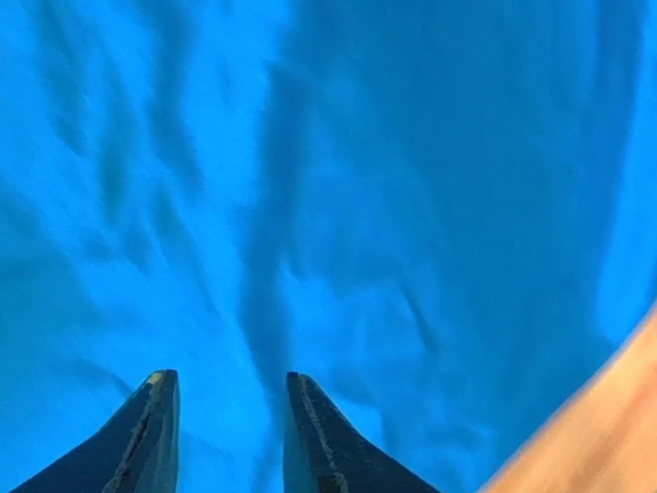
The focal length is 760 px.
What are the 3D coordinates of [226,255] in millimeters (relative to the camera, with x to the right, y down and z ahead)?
(-29, 3, 209)

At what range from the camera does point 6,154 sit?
0.16m

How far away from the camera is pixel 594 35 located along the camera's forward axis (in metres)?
0.31

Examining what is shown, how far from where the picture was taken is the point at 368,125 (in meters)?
0.24

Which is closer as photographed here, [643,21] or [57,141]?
[57,141]

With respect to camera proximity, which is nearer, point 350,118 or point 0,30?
point 0,30

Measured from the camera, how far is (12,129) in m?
0.16

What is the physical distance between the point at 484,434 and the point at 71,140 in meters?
0.20

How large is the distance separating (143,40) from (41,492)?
0.13m

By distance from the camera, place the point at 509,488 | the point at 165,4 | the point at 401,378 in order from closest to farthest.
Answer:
the point at 165,4 < the point at 401,378 < the point at 509,488

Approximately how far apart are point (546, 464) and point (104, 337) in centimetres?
22.9

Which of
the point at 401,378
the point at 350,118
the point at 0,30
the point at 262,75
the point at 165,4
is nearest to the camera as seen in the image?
the point at 0,30

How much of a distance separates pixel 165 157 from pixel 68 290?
42 millimetres

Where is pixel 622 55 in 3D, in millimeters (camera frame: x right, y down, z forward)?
(115, -75, 320)

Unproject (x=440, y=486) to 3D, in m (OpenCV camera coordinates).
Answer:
(0.042, 0.092, 0.292)

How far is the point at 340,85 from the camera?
0.23m

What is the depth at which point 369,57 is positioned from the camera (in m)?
0.23

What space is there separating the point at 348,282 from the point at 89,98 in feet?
0.34

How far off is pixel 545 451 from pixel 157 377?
24.7 centimetres

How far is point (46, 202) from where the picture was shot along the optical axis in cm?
17.2

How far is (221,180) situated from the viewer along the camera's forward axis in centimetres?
20.4

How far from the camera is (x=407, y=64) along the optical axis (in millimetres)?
243

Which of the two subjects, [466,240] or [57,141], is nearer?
[57,141]
